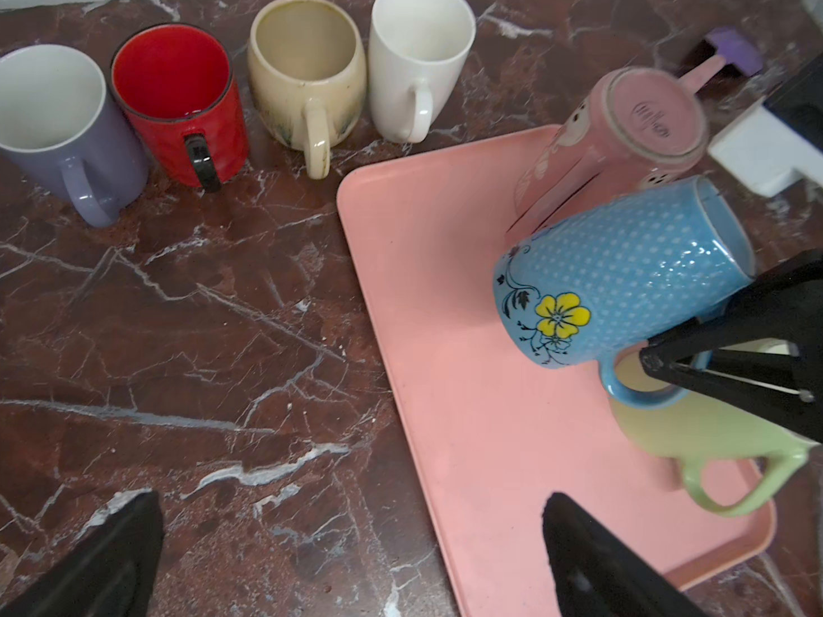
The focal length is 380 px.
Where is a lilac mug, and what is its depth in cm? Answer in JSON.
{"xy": [54, 125], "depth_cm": 30.3}
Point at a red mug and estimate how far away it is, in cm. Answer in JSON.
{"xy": [181, 101], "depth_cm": 33.9}
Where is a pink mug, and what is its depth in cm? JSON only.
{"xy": [637, 125], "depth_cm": 26.4}
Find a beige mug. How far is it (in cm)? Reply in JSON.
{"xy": [307, 66], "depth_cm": 34.6}
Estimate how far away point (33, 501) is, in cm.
26.9
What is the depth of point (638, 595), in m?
0.064
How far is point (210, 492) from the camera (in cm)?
28.0
